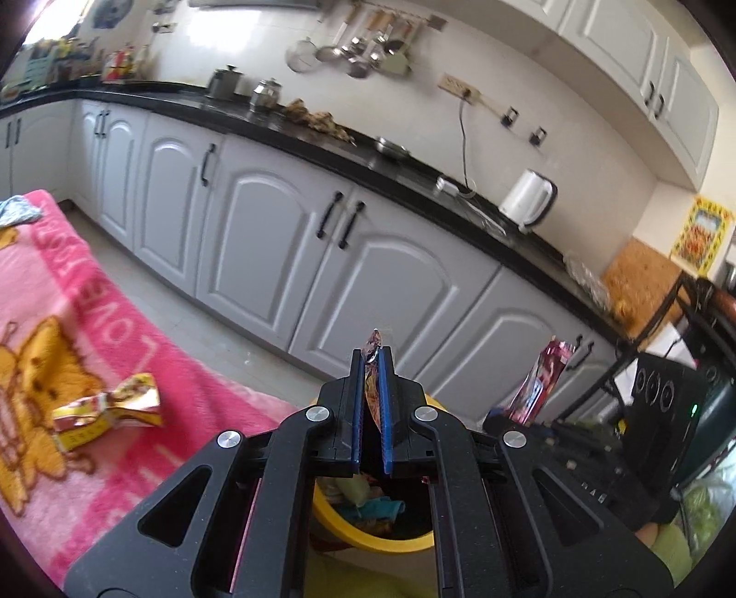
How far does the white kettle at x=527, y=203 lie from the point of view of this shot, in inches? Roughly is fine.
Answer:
Estimated at 34 in.
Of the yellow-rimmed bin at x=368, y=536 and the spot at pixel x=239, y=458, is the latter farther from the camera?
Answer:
No.
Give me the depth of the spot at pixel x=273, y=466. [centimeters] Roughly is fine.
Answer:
That's 6 cm.
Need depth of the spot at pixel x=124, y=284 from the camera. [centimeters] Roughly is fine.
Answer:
Somewhere near 85 cm.
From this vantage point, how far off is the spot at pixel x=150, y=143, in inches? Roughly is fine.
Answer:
About 25 in.
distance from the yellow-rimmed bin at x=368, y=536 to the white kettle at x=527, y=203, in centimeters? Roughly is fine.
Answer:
roughly 104 cm
